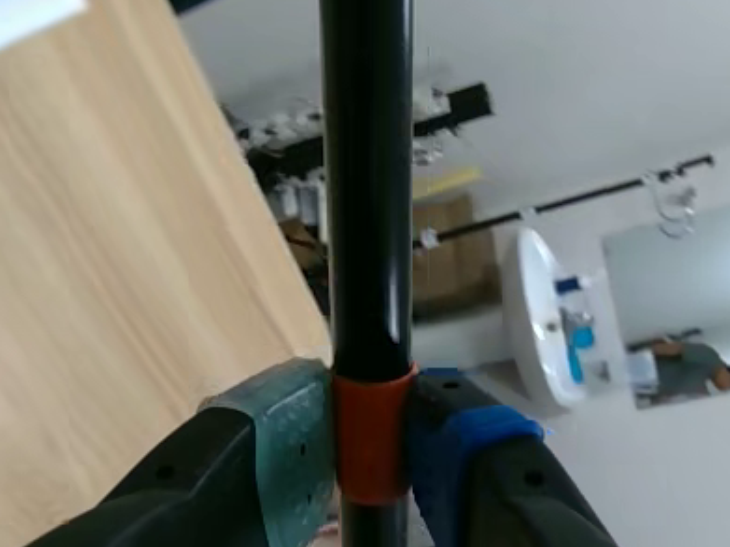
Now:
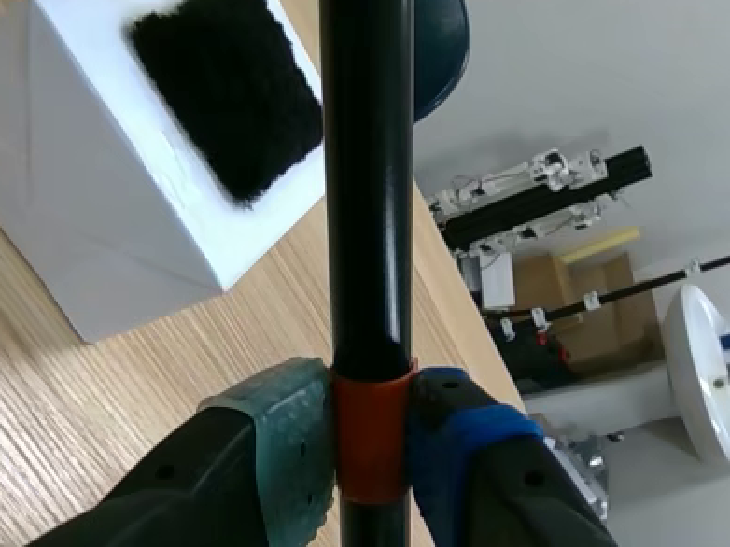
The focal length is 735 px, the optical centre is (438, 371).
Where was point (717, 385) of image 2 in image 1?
[550, 329]
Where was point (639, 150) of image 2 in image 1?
[480, 86]
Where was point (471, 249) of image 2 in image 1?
[309, 178]
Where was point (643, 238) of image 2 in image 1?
[483, 178]
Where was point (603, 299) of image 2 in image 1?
[441, 237]
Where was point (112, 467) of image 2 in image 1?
out of view
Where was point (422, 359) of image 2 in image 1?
[200, 269]
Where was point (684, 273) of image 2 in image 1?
[519, 215]
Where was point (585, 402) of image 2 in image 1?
[422, 342]
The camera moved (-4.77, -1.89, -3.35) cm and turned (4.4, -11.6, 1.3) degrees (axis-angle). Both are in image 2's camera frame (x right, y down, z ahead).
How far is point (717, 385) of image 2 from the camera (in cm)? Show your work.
In image 1: (550, 329)
Lens distortion: small
With the camera's turn undone = (550, 329) rotated by (-4.4, 11.6, -1.3) degrees = (709, 381)
Parallax in x = 709 - 717 = -8 px, too small to triangulate
Depth by eye ≈ 233.8 cm
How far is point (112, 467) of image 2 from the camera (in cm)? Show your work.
In image 1: out of view, so can't triangulate
Depth by eye ≈ 30.1 cm
